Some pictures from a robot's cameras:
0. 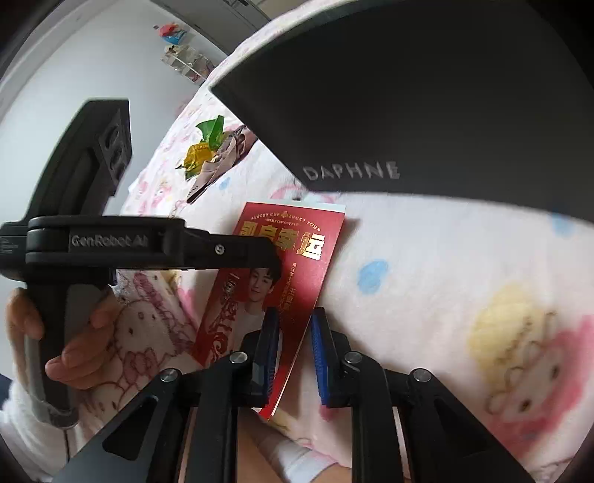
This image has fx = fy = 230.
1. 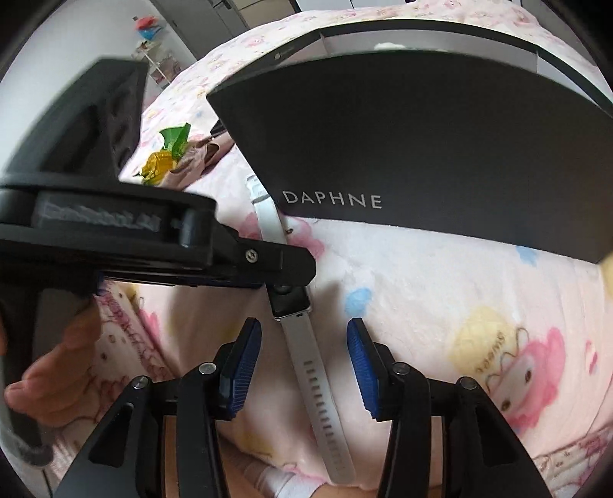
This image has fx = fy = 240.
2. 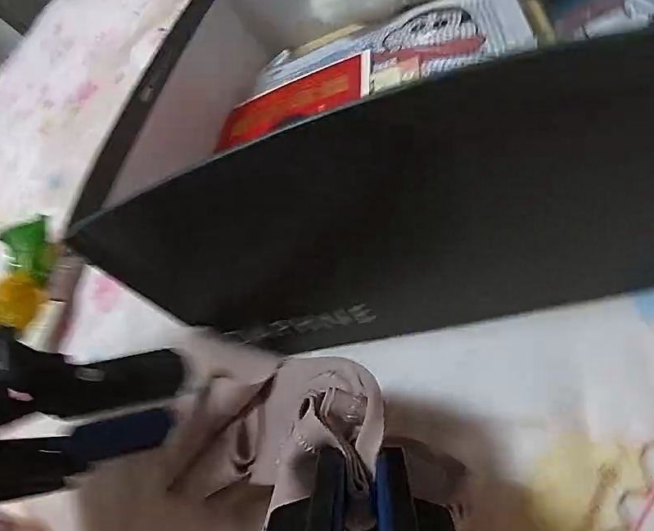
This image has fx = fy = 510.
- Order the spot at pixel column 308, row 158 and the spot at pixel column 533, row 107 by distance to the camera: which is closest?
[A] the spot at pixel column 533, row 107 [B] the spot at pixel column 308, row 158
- A
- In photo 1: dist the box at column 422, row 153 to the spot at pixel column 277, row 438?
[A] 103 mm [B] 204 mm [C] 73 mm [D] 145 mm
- D
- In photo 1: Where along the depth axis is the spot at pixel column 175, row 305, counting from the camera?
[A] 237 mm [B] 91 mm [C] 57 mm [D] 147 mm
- D
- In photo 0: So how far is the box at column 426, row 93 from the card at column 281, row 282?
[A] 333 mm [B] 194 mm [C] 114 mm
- C
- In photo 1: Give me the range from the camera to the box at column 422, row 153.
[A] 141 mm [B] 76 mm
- B
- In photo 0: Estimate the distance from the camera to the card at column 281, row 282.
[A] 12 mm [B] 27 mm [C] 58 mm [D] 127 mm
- D
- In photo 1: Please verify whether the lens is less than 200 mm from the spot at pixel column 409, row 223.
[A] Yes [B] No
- A
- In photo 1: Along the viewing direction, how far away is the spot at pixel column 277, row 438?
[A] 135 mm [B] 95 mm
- B
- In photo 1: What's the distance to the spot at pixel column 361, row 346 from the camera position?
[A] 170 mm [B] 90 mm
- B
